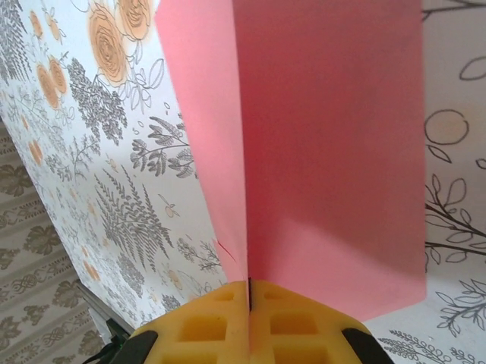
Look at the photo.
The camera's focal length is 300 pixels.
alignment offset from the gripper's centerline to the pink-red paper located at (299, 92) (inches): right by 0.7, up by 2.3
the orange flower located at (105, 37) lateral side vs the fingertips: left
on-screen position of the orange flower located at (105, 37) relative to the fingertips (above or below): above
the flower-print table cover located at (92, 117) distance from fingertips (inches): 7.7
